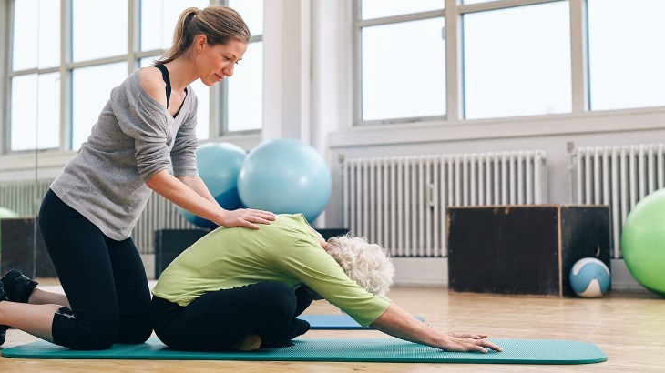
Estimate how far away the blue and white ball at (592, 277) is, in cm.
449.6
